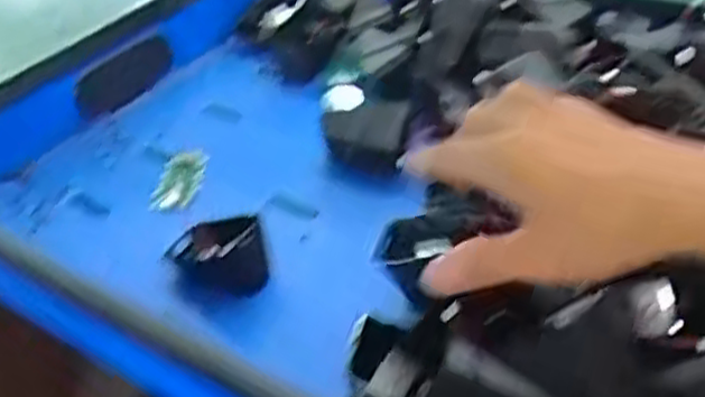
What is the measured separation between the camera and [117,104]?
710 mm

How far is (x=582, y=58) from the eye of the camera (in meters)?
0.595

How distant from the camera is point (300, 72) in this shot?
2.395ft

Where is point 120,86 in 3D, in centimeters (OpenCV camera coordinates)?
(-20.2, -9.7, 70.6)

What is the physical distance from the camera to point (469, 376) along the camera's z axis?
37.8 cm

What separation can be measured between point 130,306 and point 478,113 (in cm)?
19.9

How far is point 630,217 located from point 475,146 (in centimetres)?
8.7

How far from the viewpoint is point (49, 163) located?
0.647 meters

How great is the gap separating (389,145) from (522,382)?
9.41 inches

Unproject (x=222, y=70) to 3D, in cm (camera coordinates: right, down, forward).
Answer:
(-11.7, -11.6, 73.4)

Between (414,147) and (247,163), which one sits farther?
(247,163)

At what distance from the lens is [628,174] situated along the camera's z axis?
1.077ft

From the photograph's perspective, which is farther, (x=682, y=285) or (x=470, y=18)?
(x=470, y=18)

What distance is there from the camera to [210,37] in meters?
0.737

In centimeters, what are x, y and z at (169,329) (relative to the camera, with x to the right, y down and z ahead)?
(-8.8, 6.3, 39.2)

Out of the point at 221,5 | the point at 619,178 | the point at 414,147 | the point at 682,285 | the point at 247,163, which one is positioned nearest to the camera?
the point at 619,178

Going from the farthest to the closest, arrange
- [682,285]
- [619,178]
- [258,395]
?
1. [682,285]
2. [258,395]
3. [619,178]

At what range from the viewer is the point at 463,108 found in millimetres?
542

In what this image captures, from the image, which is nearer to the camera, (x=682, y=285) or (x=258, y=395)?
(x=258, y=395)

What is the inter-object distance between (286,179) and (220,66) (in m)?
0.172

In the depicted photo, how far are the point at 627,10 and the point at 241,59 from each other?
336mm

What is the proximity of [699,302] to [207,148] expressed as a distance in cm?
38.8

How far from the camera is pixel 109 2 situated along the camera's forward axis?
1.139 metres
